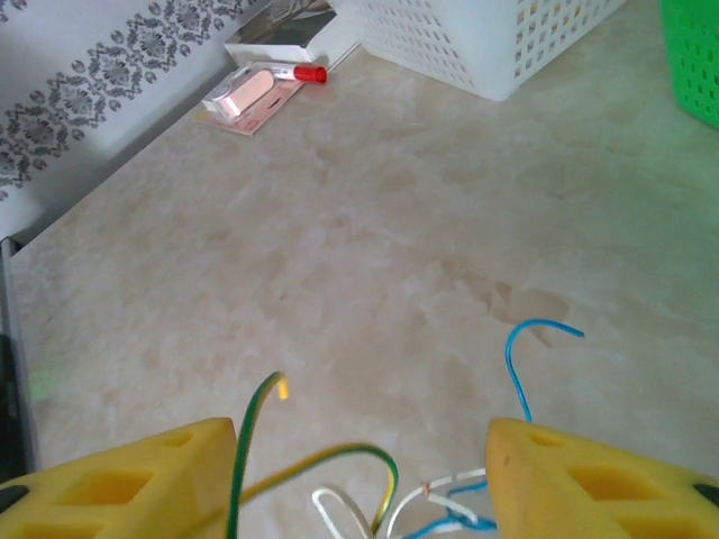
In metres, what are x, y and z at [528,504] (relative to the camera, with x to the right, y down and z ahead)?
(0.028, 0.039, 0.074)

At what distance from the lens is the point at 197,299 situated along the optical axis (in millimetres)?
333

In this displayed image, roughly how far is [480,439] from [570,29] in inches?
11.04

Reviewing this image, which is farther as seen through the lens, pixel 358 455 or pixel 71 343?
pixel 71 343

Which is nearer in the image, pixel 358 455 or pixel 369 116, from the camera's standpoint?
pixel 358 455

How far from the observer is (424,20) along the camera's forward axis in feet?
0.933

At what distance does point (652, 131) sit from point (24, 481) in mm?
312

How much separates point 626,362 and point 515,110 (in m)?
0.198

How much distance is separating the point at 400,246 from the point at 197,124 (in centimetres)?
37.0

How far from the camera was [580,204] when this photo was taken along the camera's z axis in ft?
0.807

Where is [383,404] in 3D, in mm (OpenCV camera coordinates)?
(12, 66, 223)

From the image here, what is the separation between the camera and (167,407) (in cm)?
28.1

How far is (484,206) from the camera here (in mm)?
273

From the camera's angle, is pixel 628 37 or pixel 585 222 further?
pixel 628 37

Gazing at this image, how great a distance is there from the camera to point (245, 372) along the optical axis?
27.3 centimetres

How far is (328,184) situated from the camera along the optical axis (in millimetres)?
350

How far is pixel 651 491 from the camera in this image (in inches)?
2.54
